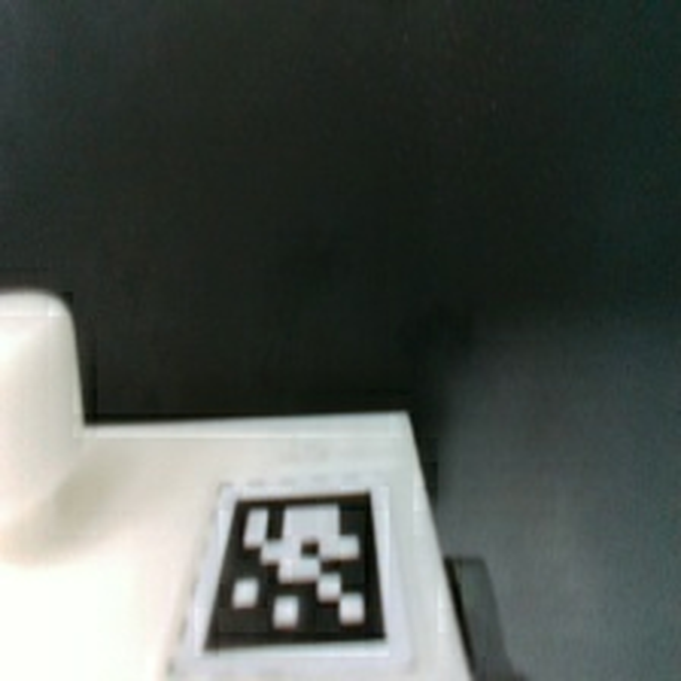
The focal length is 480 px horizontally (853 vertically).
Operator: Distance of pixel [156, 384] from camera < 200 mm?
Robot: yes
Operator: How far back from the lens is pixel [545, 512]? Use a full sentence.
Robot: The camera is separated from pixel [545, 512] by 96 mm.
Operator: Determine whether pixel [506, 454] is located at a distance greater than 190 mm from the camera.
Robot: no
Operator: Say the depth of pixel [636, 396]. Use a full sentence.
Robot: In camera coordinates, pixel [636, 396] has a depth of 93 mm.
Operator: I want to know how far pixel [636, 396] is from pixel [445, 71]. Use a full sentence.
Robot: The direct distance between pixel [636, 396] and pixel [445, 71] works out to 52 mm.
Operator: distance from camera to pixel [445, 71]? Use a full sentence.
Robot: The camera is separated from pixel [445, 71] by 84 mm.
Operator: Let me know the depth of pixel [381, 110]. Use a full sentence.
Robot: The z-distance from the camera to pixel [381, 110] is 84 mm.
